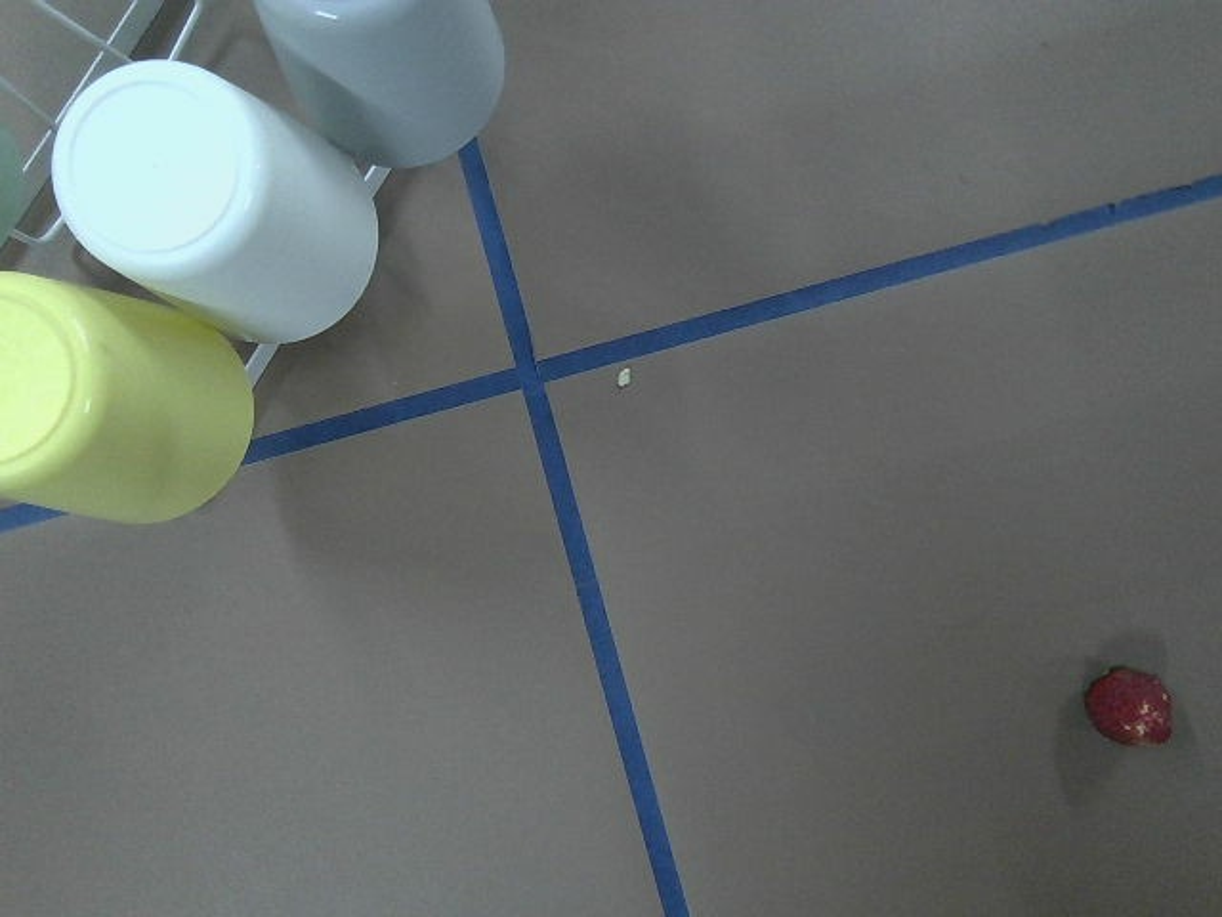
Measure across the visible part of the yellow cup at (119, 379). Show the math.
Real size ≈ 6.5 cm
Endpoints: (91, 514), (136, 301)
Apparent size = sqrt((136 - 91)^2 + (514 - 301)^2) = 218 px
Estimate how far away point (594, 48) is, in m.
0.393
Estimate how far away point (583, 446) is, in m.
0.386
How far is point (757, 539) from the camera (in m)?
0.384
